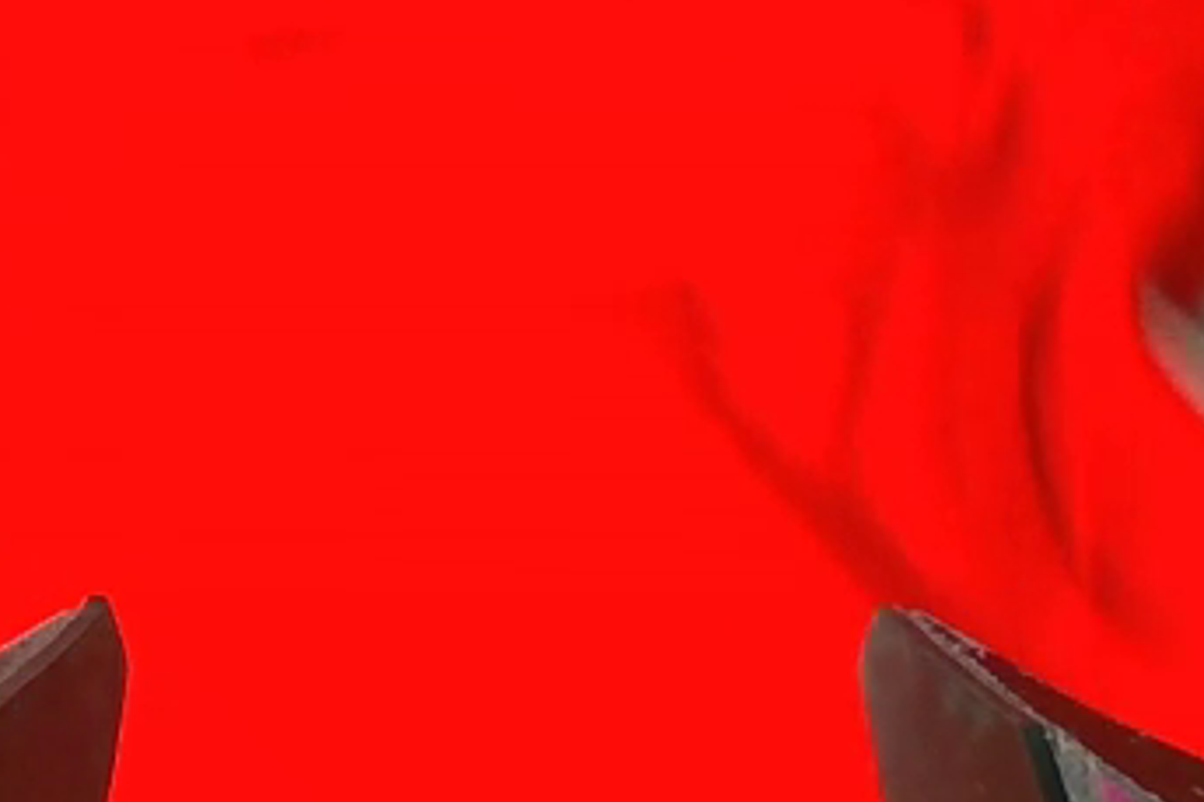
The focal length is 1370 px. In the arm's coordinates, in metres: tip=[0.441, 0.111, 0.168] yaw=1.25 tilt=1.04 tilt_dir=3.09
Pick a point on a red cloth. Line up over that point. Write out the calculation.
Red cloth: pixel (502, 194)
Where the gripper would land: (792, 627)
Gap right in the image ≈ -0.064 m
Gap up in the image ≈ 0.100 m
Image right, in the arm's axes = (cos(yaw), sin(yaw)) = (cos(1.25), sin(1.25)) = (0.315, 0.949)
Image up, in the arm's axes = (-sin(yaw), cos(yaw)) = (-0.949, 0.315)
Move = gap right · image right + gap up · image up = -0.064 · (0.315, 0.949) + 0.100 · (-0.949, 0.315) = (-0.115, -0.029) m
Goal = tip + move = (0.441, 0.111) + (-0.115, -0.029) = (0.326, 0.082) m
Distance to move = √((-0.115)² + (-0.029)²) = 0.119 m
Lined up before moving (within 0.02 m)? 0.119 ≥ 0.02, so no
